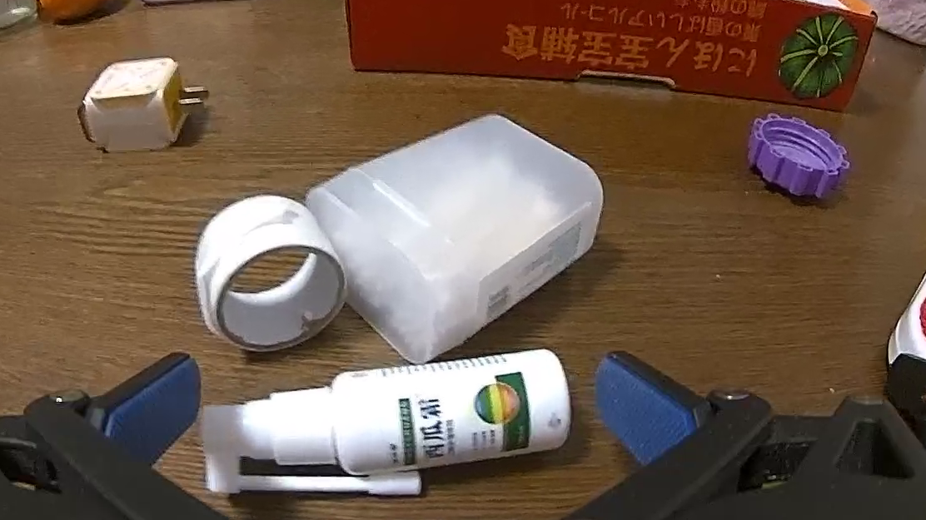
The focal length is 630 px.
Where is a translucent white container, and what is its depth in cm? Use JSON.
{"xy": [460, 222], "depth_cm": 18.7}
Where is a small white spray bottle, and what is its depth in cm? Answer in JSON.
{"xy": [382, 425], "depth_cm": 13.5}
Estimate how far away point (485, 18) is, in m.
0.326
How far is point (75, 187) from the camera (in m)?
0.271
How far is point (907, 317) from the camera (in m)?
0.167
